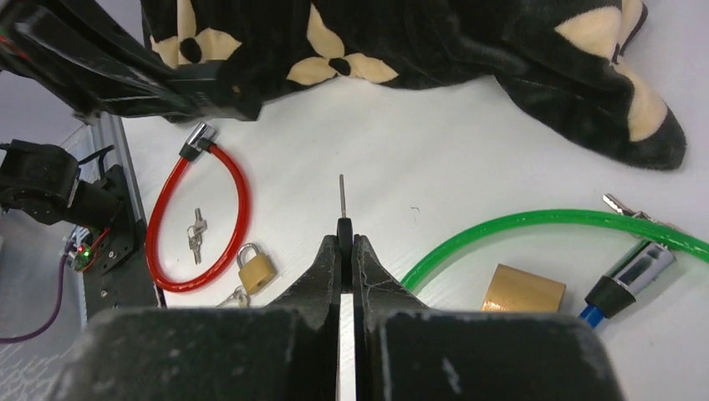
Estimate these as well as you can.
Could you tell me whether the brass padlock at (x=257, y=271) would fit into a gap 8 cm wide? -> yes
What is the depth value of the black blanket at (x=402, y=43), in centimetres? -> about 37 cm
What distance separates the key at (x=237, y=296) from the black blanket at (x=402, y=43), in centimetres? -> about 32 cm
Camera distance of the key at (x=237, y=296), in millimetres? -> about 399 mm
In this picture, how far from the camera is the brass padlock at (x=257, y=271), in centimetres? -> about 39 cm
